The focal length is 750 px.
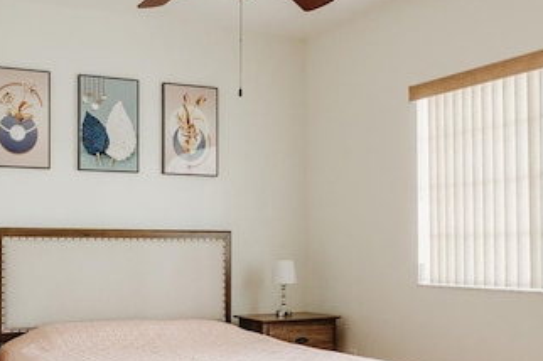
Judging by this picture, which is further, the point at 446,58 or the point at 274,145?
the point at 274,145

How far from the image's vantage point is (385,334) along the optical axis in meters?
4.90

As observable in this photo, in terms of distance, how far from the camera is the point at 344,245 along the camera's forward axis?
5.30 meters

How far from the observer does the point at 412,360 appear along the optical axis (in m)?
4.66

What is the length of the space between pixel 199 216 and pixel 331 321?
3.75 feet

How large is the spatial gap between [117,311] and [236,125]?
162 cm

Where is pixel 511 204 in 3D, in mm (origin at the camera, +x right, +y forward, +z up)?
(1266, 4193, -139)

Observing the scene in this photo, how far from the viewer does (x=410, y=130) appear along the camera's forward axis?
15.8 ft

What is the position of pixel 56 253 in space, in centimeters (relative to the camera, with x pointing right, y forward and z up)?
(-131, 444, -44)

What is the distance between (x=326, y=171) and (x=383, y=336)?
1.28 metres

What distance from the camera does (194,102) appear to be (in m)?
5.20

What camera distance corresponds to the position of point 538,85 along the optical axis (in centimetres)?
409

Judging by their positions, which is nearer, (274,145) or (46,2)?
(46,2)

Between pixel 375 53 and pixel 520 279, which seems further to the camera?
pixel 375 53

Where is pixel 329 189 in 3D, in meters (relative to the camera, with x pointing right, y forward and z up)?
(0.41, 5.47, -0.07)

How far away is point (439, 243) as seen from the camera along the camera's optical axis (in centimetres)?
465

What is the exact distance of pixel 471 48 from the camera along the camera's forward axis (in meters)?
4.44

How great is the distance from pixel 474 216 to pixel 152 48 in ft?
7.61

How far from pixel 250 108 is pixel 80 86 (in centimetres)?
129

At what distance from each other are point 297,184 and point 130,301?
1643 mm

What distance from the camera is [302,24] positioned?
17.6ft
